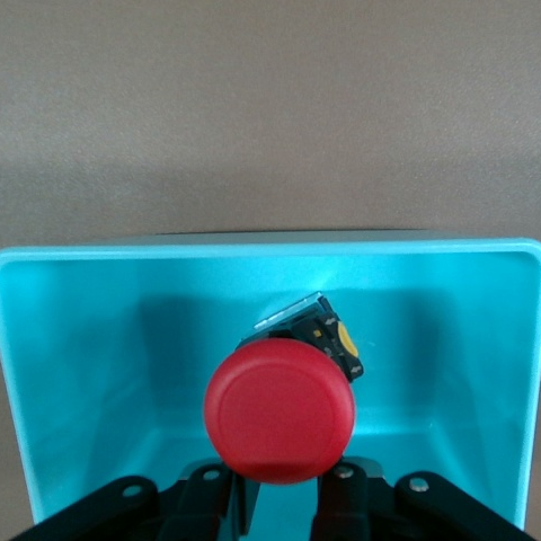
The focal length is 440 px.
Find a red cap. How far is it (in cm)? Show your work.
Pixel: (281, 411)
Edge pixels: (204, 410), (354, 410)
Span in the image = 354 − 204 = 150 px
Actual span ≈ 3.7 cm
Depth = focal length × actual span ÷ span in the image = 440 × 3.7 ÷ 150 = 10.9 cm
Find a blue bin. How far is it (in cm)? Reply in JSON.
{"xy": [67, 373], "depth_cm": 13.7}
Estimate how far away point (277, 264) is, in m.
0.18
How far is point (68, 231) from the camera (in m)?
0.18
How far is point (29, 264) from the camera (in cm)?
12.0
